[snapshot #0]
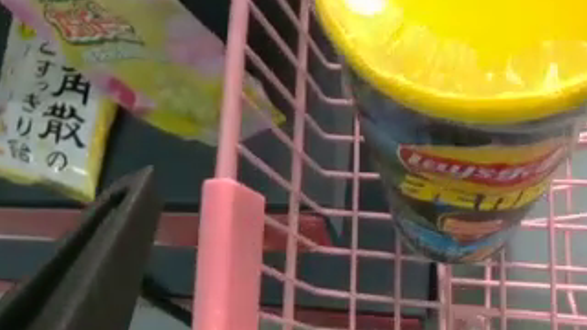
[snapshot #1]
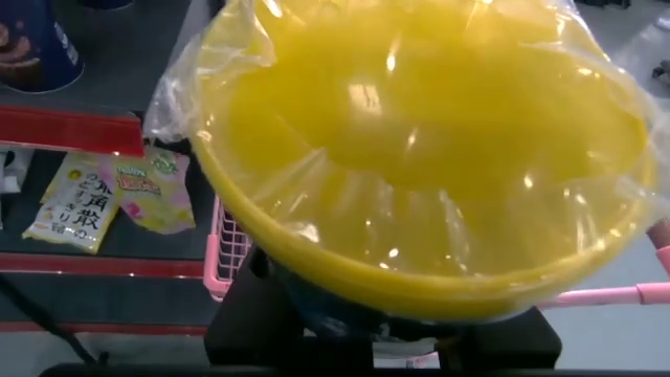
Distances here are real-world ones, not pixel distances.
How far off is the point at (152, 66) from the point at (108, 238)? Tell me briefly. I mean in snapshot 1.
18.1 in or so.
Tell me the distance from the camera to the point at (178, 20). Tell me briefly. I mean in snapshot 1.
Roughly 15.9 in from the viewpoint.
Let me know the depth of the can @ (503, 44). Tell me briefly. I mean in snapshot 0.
Depth: 4.2 in.
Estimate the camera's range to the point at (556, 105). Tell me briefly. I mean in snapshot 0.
4.1 in or so.
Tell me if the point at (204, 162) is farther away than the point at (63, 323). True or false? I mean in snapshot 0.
True.
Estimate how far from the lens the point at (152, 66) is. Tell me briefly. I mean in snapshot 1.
Roughly 14.0 in.
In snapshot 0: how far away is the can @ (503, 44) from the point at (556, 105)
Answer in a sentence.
I'd say 0.6 in.
